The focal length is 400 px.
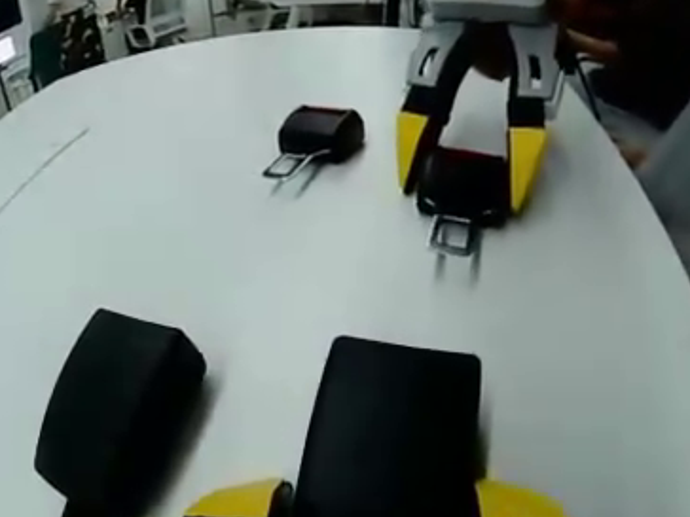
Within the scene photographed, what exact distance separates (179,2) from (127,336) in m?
4.08

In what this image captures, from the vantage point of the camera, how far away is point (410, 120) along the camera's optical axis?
9.20 inches

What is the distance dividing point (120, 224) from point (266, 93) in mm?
226

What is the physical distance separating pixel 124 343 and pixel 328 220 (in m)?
0.13

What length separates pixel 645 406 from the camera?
12.6 centimetres

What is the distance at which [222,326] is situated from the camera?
0.571 ft

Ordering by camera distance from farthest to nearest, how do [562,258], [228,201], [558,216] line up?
[228,201] → [558,216] → [562,258]

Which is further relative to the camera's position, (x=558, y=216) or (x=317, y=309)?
(x=558, y=216)

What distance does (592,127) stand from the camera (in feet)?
1.07

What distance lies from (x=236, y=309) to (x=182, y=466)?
0.08 meters

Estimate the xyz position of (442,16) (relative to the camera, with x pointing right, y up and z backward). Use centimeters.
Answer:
(6.2, 16.4, -22.7)

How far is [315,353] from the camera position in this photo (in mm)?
161

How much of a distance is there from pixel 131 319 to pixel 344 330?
8.8 cm

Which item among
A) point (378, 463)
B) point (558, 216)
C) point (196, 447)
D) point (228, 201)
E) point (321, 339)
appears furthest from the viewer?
point (228, 201)

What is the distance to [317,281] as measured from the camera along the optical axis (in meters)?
0.19

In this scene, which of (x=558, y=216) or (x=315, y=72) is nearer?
(x=558, y=216)

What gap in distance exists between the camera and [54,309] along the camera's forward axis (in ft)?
0.62

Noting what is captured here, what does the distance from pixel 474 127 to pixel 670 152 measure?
0.541ft

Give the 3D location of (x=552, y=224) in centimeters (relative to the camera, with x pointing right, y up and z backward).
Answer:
(12.1, 2.2, -21.4)

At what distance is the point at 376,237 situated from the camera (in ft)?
0.69

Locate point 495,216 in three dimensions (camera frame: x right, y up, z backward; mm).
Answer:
(82, 24, -209)

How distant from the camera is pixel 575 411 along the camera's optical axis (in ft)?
0.43

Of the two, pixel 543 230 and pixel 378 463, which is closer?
pixel 378 463
